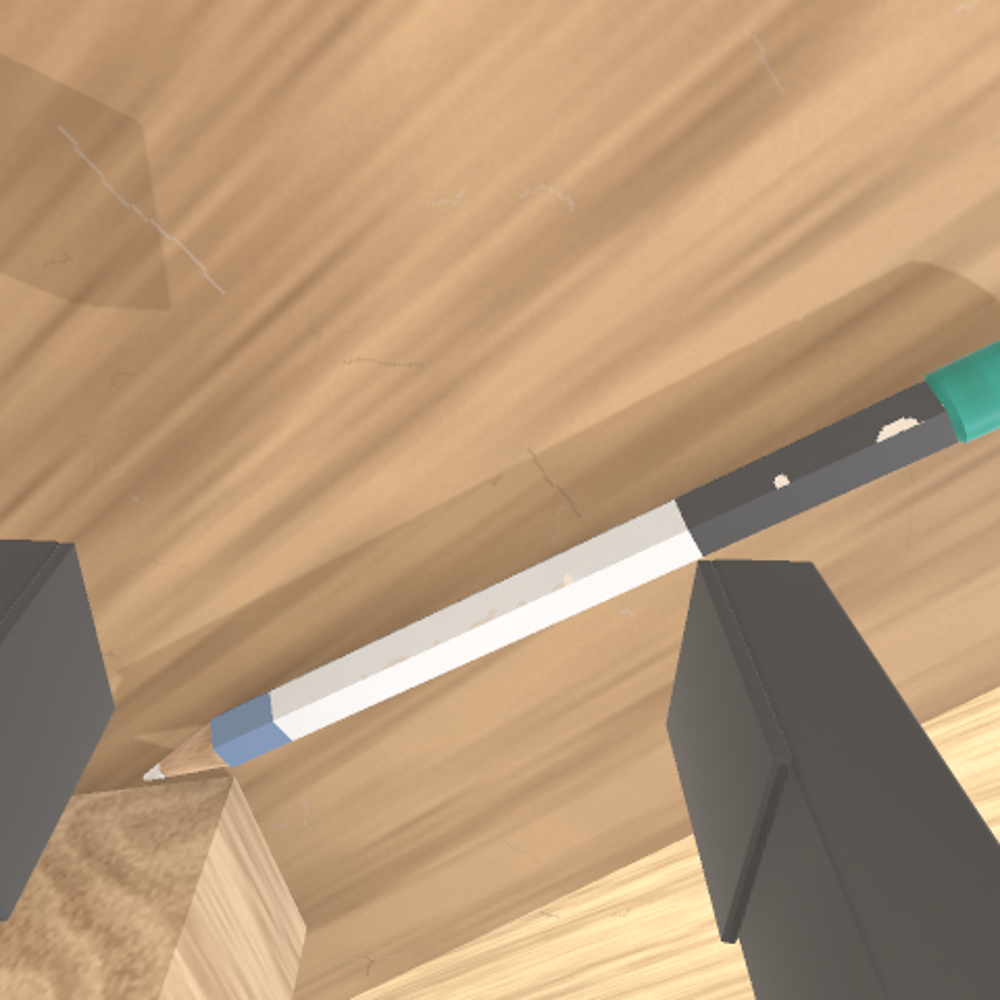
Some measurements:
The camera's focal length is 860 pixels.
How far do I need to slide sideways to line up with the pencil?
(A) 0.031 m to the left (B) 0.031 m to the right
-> B
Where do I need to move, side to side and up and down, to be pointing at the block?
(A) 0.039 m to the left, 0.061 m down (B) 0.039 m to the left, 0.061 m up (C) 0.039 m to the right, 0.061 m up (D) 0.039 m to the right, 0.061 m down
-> A
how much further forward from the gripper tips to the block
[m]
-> 0.013 m
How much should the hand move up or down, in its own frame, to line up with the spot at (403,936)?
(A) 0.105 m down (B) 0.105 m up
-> A
